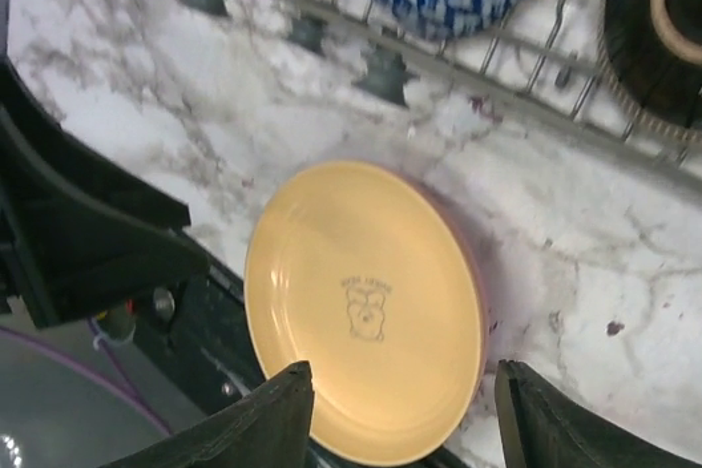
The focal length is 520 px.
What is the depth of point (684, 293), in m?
0.271
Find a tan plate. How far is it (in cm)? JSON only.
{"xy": [360, 282], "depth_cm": 35.7}
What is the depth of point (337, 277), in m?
0.367
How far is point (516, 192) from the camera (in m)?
0.304
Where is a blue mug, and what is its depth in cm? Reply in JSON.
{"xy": [440, 9], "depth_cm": 26.1}
